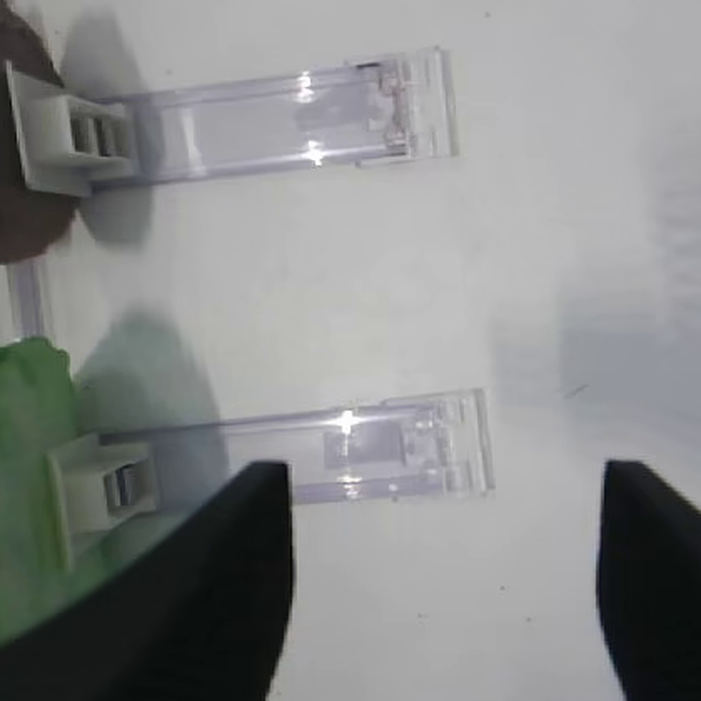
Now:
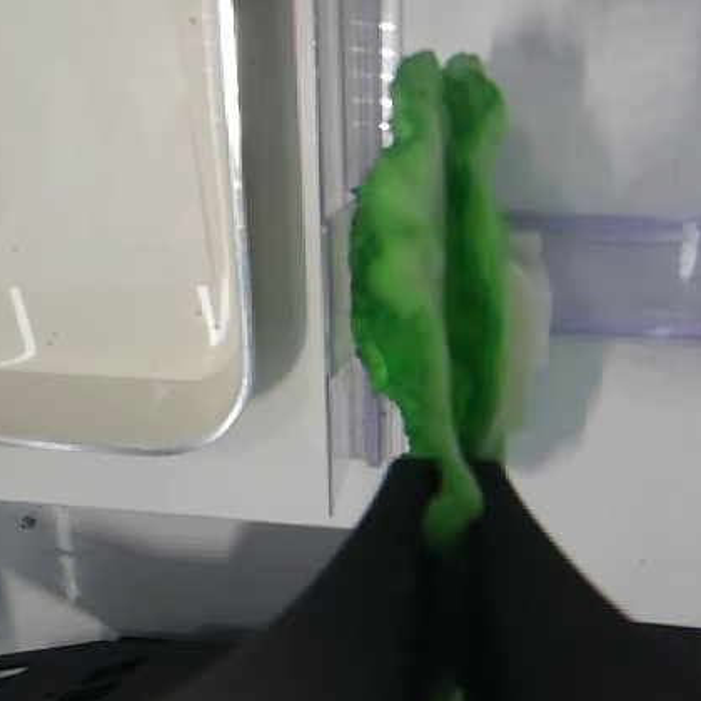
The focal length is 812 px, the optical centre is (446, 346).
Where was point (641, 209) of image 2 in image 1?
[219, 418]
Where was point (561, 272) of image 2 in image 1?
[177, 467]
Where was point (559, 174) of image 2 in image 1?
[164, 402]
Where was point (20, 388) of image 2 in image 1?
out of view
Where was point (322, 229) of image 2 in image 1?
hidden
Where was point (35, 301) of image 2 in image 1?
out of view
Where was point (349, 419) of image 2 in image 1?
hidden
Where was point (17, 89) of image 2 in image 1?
out of view
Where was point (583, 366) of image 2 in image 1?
hidden
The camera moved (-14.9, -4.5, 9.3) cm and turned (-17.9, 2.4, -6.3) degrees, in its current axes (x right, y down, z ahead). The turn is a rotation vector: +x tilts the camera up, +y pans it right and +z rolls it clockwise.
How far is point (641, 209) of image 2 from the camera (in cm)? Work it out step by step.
Same point in image 1: (219, 418)
Lens distortion: small
Without the rotation = (219, 418) rotated by (17.9, -2.4, 6.3) degrees = (183, 132)
Shift in x = 183 - 641 = -458 px
Pixels from centre = 183 - 446 = -263 px
Depth = (focal length * move right - pixels from centre * move ahead) / shift = (812 * (-14.9) - (-263) * 9.3) / (-458) = (-12098.8 - (-2445.9)) / (-458) = -9652.9 / (-458) = 21.1 cm
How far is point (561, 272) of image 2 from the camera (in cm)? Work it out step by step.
Same point in image 1: (177, 467)
Lens distortion: small
Without the rotation = (177, 467) rotated by (17.9, -2.4, 6.3) degrees = (138, 178)
Shift in x = 138 - 561 = -423 px
Pixels from centre = 138 - 446 = -308 px
Depth = (focal length * move right - pixels from centre * move ahead) / shift = (812 * (-14.9) - (-308) * 9.3) / (-423) = (-12098.8 - (-2864.4)) / (-423) = -9234.4 / (-423) = 21.8 cm
